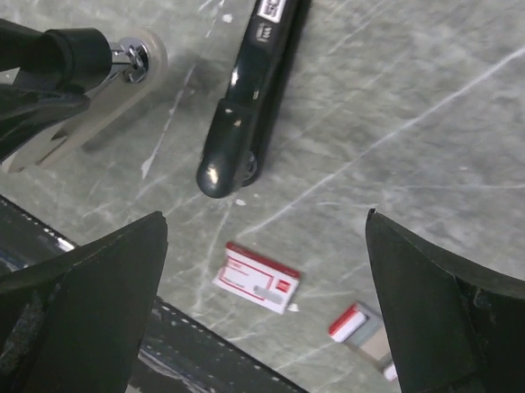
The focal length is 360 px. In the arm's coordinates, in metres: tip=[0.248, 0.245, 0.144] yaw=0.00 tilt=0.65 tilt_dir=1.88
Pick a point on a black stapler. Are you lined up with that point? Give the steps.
Black stapler: pixel (247, 113)
Going straight down, the gripper lands at: (311, 156)
Offset right in the image: about -0.034 m
Offset up in the image: about 0.037 m
Image right, in the arm's axes = (cos(yaw), sin(yaw)) = (cos(0.00), sin(0.00)) = (1.000, 0.000)
Image up, in the arm's axes = (-sin(yaw), cos(yaw)) = (0.000, 1.000)
Move = offset right * image right + offset up * image up = -0.034 * (1.000, 0.000) + 0.037 * (0.000, 1.000) = (-0.034, 0.037) m
Goal = tip + move = (0.248, 0.245) + (-0.034, 0.037) = (0.214, 0.282) m
Length of the move = sqrt((-0.034)^2 + 0.037^2) = 0.050 m
Lined up (within 0.02 m)? 0.050 >= 0.02, so no
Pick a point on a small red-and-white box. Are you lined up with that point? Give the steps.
Small red-and-white box: pixel (267, 282)
Going straight down, the gripper lands at: (311, 156)
Offset right in the image: about -0.034 m
Offset up in the image: about -0.108 m
Image right, in the arm's axes = (cos(yaw), sin(yaw)) = (cos(0.00), sin(0.00)) = (1.000, 0.000)
Image up, in the arm's axes = (-sin(yaw), cos(yaw)) = (0.000, 1.000)
Move = offset right * image right + offset up * image up = -0.034 * (1.000, 0.000) + (-0.108) * (0.000, 1.000) = (-0.034, -0.108) m
Goal = tip + move = (0.248, 0.245) + (-0.034, -0.108) = (0.214, 0.137) m
Length of the move = sqrt((-0.034)^2 + (-0.108)^2) = 0.113 m
Lined up (within 0.02 m)? 0.113 >= 0.02, so no
